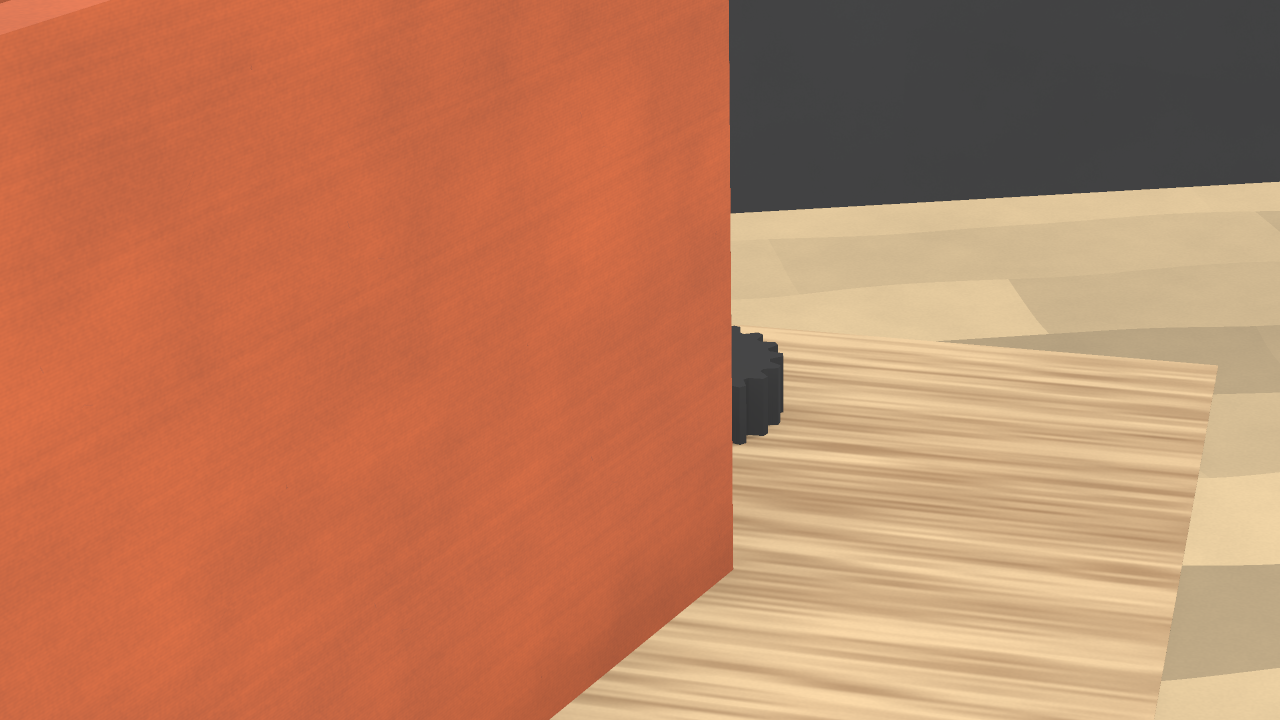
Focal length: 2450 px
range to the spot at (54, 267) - 347 mm
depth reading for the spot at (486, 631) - 465 mm
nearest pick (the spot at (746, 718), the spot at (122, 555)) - the spot at (122, 555)
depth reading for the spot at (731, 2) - 1066 mm
